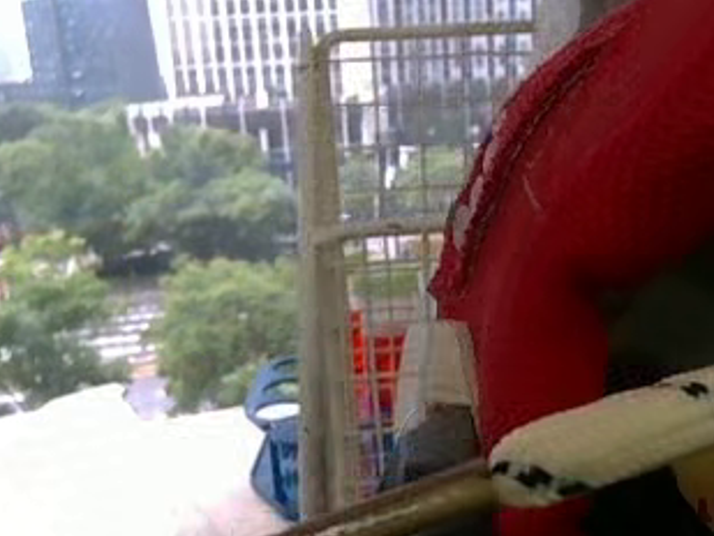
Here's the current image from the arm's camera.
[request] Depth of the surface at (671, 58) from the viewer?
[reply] Approximately 6.5 cm
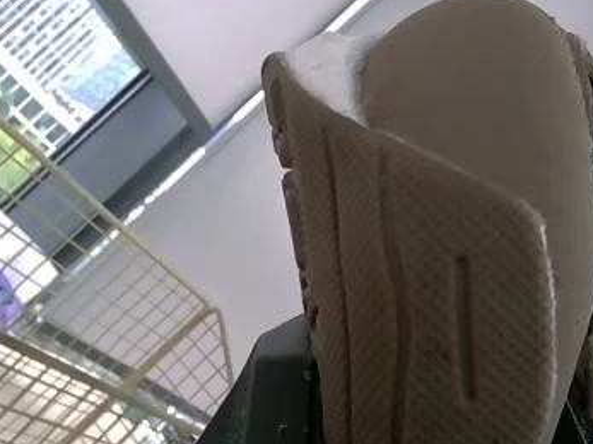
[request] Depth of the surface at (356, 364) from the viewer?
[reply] Approximately 5.9 cm
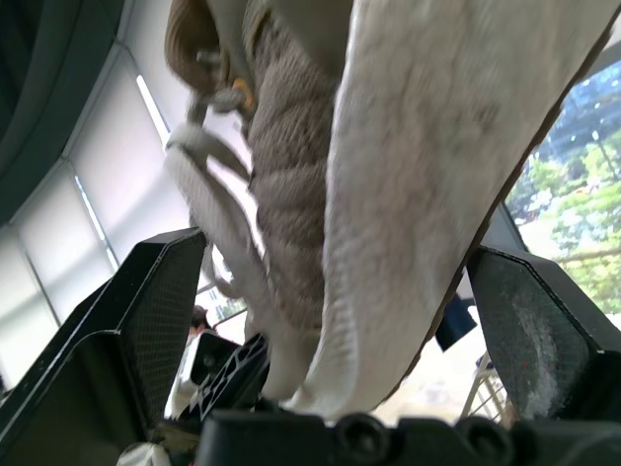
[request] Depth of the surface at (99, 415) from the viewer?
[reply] Approximately 6.2 cm
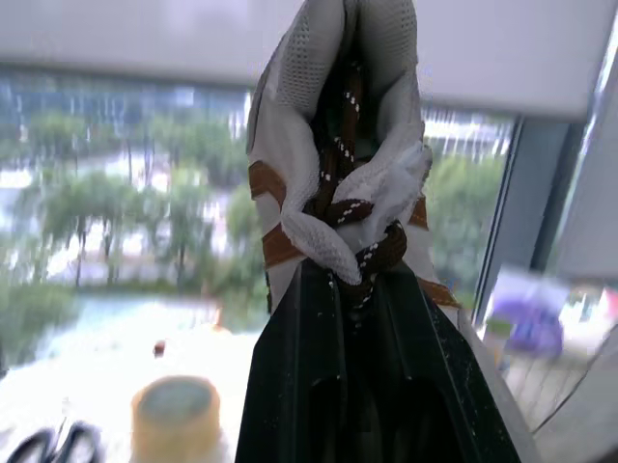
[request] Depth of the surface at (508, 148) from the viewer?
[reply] Approximately 100.3 cm
